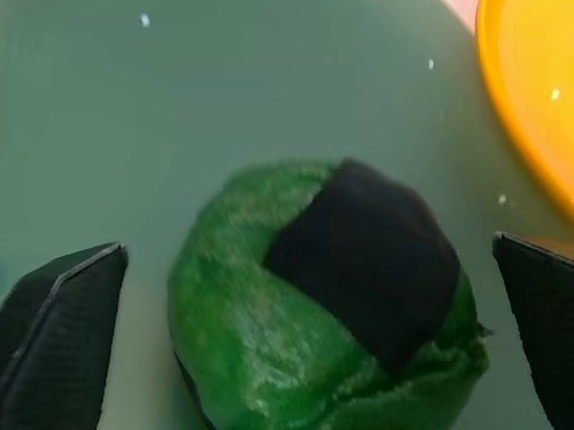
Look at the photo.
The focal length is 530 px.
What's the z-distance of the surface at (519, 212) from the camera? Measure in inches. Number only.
6
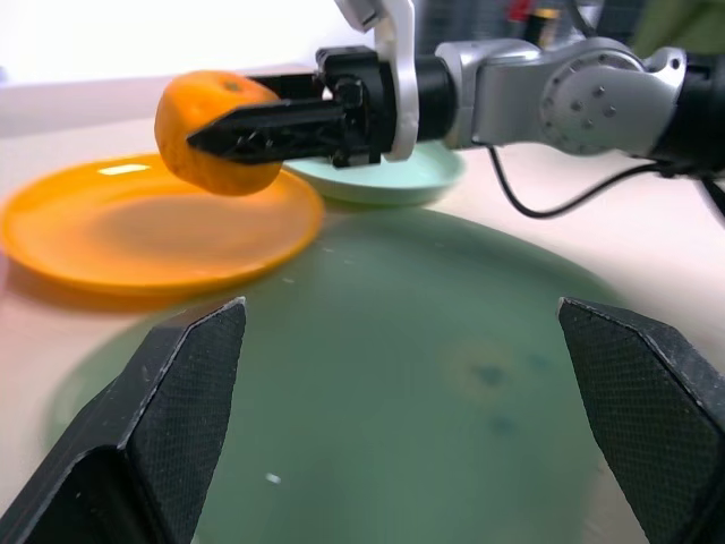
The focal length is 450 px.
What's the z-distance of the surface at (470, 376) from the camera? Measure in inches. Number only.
9
